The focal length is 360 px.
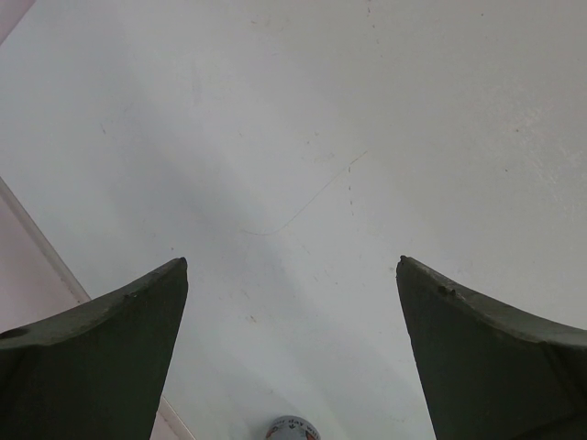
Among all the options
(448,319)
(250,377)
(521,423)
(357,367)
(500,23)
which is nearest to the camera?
(521,423)

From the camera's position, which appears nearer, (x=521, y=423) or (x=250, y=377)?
(x=521, y=423)

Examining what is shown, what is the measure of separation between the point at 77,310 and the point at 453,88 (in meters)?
0.361

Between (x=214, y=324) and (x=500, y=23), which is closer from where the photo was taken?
(x=500, y=23)

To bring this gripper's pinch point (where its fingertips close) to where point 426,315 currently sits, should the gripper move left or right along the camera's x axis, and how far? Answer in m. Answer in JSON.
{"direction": "right", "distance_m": 0.044}

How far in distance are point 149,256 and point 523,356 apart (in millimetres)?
435

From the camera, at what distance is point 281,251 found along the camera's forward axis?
1.323 ft

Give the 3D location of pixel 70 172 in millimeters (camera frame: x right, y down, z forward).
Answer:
(-286, -63, 449)

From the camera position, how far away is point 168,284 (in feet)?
0.414

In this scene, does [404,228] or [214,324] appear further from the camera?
[214,324]

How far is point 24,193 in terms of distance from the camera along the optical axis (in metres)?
0.469

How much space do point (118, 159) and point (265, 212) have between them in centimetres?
19.5

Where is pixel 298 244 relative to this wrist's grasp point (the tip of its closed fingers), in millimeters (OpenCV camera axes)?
(4, 6, 249)

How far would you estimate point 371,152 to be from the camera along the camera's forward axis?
36.8 cm

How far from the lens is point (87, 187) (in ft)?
1.465

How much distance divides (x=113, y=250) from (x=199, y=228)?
125mm

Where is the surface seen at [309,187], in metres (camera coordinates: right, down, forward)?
(0.014, -0.038, 0.387)

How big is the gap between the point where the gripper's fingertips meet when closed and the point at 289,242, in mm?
251

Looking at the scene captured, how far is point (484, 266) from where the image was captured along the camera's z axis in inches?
14.18

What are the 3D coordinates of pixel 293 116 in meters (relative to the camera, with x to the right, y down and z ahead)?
(-0.003, -0.113, 0.380)

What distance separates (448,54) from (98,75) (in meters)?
0.391

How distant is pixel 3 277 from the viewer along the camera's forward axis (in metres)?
0.456

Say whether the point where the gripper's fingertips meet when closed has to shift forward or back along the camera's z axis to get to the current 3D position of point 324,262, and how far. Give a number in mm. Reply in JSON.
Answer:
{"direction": "forward", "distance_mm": 245}

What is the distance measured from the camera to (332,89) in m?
0.368

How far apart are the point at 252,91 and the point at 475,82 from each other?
0.223m

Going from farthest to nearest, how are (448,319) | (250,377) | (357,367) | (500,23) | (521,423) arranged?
(250,377), (357,367), (500,23), (448,319), (521,423)

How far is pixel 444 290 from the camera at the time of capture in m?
0.104
